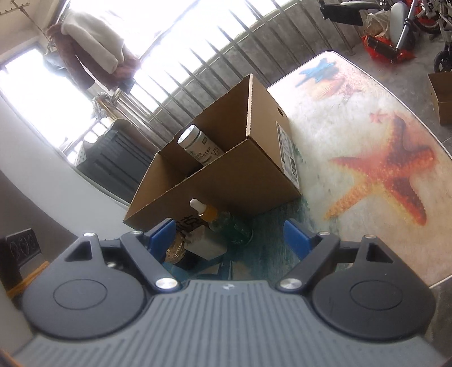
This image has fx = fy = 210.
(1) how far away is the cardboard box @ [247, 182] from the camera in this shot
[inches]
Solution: 9.9 inches
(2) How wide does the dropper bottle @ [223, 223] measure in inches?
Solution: 1.2 inches
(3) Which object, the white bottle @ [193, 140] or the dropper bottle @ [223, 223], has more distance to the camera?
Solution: the white bottle
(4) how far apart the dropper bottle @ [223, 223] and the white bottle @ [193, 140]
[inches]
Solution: 8.5 inches
